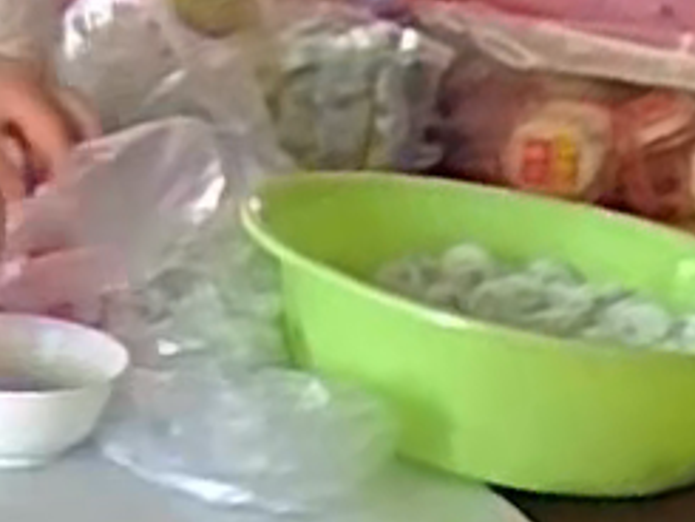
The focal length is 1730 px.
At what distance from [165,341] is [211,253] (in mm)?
109

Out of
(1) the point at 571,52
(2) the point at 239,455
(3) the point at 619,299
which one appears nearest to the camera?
(2) the point at 239,455

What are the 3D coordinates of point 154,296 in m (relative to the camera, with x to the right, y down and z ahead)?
(-0.110, 0.020, 0.987)

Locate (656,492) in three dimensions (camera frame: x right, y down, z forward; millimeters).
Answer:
(168, 125, 934)

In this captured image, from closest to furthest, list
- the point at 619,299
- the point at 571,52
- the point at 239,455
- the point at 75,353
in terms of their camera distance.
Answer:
1. the point at 239,455
2. the point at 75,353
3. the point at 619,299
4. the point at 571,52

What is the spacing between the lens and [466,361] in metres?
0.882

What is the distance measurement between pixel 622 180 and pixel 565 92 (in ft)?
0.312

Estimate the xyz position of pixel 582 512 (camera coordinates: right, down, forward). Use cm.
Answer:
(12.6, 13.4, 92.3)

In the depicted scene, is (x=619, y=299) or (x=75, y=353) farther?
(x=619, y=299)

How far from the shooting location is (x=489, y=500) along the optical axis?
0.902 metres

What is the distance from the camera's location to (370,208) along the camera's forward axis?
42.72 inches

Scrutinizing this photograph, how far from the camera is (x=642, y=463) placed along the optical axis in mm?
923

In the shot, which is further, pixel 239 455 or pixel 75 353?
pixel 75 353

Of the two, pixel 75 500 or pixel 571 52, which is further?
pixel 571 52

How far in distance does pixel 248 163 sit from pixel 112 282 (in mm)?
192

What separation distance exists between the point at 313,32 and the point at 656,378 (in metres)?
0.668

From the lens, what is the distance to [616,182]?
1.465 m

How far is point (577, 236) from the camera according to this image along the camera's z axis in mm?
1109

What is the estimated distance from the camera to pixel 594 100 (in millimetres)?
1456

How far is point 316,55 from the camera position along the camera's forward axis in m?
1.464

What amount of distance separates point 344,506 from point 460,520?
7.3 centimetres

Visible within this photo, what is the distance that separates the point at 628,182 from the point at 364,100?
23.2 centimetres

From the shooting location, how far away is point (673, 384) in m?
0.896
